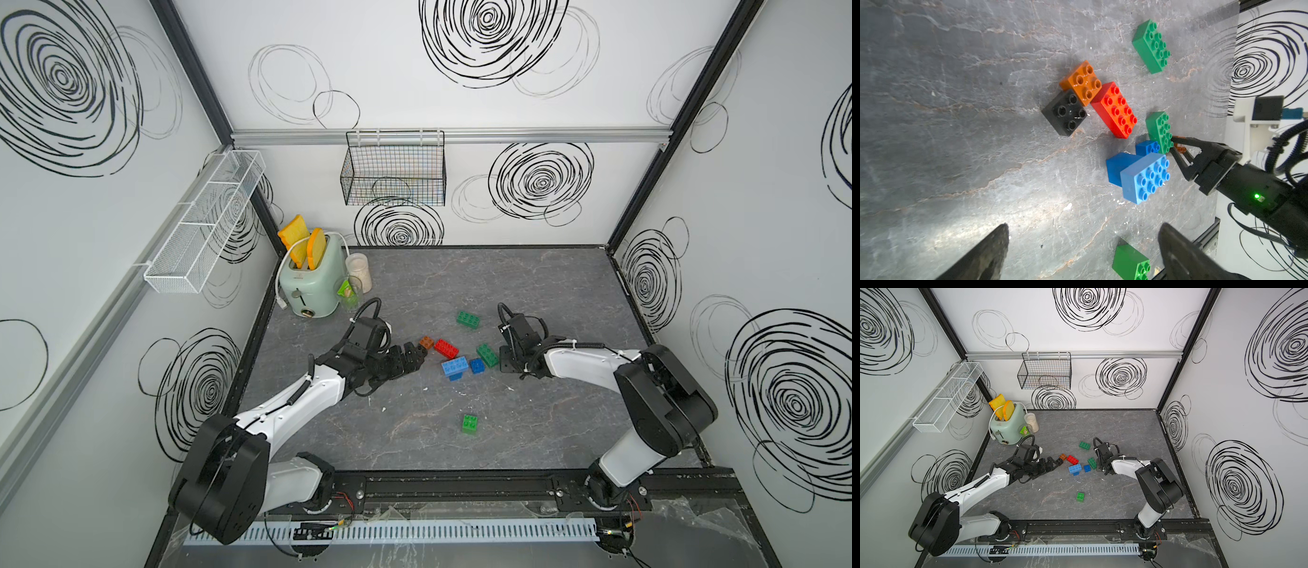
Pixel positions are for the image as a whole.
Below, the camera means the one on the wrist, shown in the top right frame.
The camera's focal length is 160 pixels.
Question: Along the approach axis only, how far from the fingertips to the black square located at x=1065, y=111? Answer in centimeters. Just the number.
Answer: 7.8

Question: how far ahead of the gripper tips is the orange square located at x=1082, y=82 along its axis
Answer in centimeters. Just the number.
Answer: 10.0

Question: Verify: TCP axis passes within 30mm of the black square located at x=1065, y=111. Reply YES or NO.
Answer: NO

